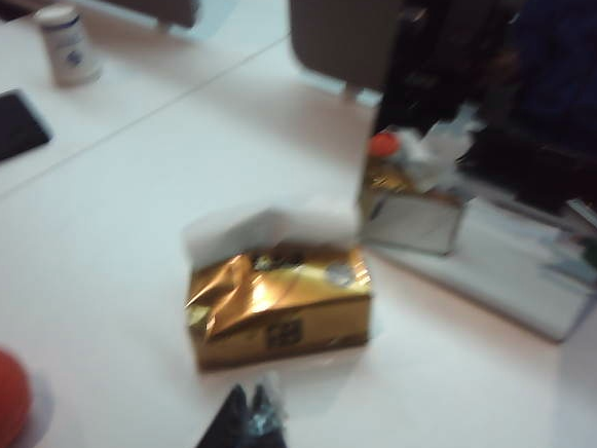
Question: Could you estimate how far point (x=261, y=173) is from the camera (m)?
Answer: 0.510 m

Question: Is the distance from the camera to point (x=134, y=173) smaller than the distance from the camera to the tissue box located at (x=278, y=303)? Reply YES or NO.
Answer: NO

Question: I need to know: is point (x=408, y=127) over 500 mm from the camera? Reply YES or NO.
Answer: NO

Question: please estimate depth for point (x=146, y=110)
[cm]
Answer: 61.2 cm

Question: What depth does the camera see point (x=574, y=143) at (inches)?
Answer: 12.5 in

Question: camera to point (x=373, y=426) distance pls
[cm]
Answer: 32.1 cm

